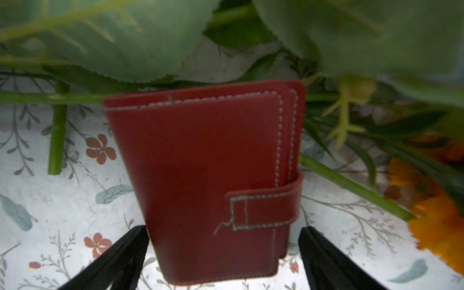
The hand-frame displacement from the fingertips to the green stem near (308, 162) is 4.3cm right, 4.1cm up and 0.9cm forward.
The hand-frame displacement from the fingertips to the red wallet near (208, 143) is 0.7cm left, 5.9cm up and 0.6cm back.
